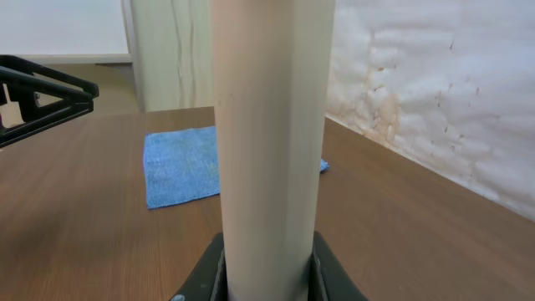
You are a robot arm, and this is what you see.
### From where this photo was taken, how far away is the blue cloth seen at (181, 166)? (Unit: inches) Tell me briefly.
19.6 inches or so.

